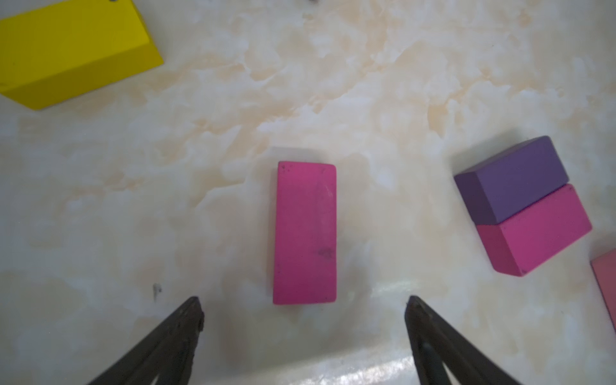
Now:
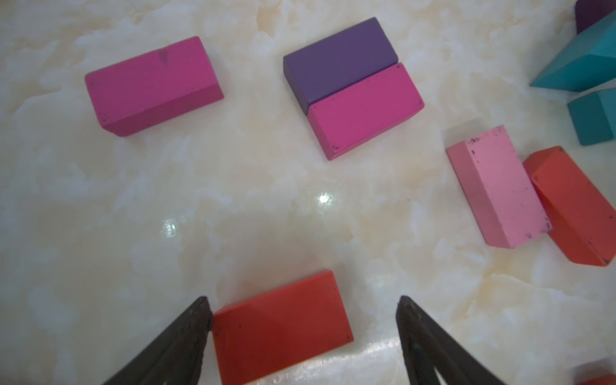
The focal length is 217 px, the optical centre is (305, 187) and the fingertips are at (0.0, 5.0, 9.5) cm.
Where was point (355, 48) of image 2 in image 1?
[534, 168]
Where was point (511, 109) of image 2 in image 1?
out of view
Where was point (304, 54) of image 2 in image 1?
[493, 171]
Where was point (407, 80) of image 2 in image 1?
[578, 202]
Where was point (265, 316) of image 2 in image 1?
out of view
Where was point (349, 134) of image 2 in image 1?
[534, 258]
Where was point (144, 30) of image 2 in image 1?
[325, 120]
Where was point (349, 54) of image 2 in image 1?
[529, 173]
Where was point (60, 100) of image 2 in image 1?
[243, 194]
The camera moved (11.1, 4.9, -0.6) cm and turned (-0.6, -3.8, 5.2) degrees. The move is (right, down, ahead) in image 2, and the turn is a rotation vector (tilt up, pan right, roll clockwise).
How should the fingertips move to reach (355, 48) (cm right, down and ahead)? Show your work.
In image 1: (534, 168)
Lens distortion: small
With the camera's turn undone = (534, 168) rotated by (0.6, 3.8, -5.2) degrees = (564, 141)
Parallax in x = 564 - 355 = 209 px
Pixels from centre = 564 - 305 = 259 px
Depth = (focal length × move right - pixels from centre × move ahead) / parallax = (217 × 11.1 - 259 × (-0.6)) / 209 = (2408.7 - (-155.4)) / 209 = 2564.1 / 209 = 12.3 cm
Right of the camera ≈ 2.9 cm
Down from the camera ≈ -7.4 cm
Offset = (right, down, depth) - fingertips = (2.9, -7.4, 12.3) - (0.0, 5.0, 9.5) = (2.9, -12.4, 2.8) cm
Between the fingers? no
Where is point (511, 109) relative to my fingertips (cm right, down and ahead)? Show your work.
In image 1: out of view, so can't triangulate
Estimated depth ≈ 14.2 cm
Right of the camera ≈ 13.6 cm
Down from the camera ≈ -4.8 cm
Offset = (right, down, depth) - fingertips = (13.6, -4.8, 14.2) - (0.0, 5.0, 9.5) = (13.6, -9.8, 4.7) cm
Between the fingers? no
